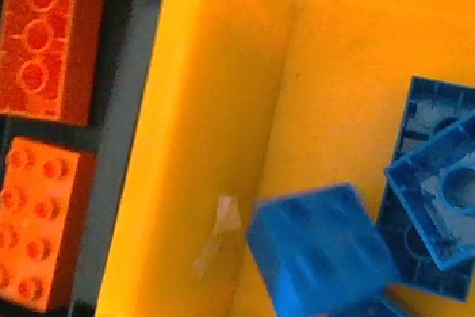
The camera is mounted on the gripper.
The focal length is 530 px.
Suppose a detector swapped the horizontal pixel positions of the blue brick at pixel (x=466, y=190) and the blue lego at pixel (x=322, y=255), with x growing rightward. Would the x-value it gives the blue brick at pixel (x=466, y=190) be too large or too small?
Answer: Too small.
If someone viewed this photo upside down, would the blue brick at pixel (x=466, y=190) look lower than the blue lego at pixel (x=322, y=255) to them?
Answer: Yes.
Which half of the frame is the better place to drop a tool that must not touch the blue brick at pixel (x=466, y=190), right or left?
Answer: Left.
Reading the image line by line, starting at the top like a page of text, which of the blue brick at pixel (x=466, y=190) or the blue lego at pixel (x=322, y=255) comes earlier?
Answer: The blue brick.
